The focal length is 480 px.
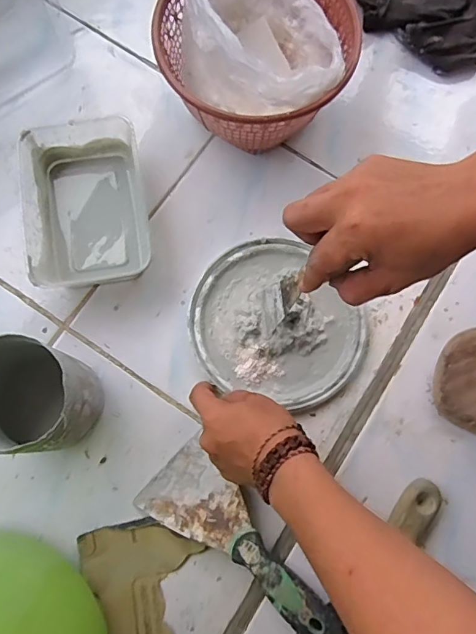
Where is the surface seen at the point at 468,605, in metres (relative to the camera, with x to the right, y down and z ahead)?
(0.119, 0.150, 0.247)

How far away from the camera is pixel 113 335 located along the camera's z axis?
0.49 metres

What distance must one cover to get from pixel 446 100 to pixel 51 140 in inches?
17.57

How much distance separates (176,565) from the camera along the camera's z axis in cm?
43.8

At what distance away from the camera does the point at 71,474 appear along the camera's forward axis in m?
0.46

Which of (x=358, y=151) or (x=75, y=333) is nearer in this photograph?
(x=75, y=333)

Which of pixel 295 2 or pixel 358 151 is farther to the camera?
pixel 358 151

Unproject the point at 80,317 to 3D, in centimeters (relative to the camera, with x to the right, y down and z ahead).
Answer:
(-16.2, 0.1, 49.5)

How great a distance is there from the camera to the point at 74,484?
457 millimetres

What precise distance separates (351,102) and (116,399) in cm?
41.7

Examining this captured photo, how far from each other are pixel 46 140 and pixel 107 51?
5.99 inches

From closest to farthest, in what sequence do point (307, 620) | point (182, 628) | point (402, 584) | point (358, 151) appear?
point (402, 584)
point (307, 620)
point (182, 628)
point (358, 151)

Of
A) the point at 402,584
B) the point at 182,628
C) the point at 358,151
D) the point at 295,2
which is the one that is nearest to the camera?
the point at 402,584

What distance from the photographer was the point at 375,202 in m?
0.28

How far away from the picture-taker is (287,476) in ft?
1.11

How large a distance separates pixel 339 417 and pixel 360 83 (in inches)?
14.80

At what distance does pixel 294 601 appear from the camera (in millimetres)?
380

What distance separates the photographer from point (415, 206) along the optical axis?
0.28 m

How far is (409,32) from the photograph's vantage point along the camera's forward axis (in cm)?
55.3

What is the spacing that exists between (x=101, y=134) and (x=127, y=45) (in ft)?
0.47

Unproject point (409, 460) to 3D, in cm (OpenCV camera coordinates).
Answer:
(15.5, 12.9, 43.2)

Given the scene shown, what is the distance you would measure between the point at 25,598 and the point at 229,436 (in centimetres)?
28.9

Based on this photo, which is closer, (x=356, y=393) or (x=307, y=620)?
(x=307, y=620)
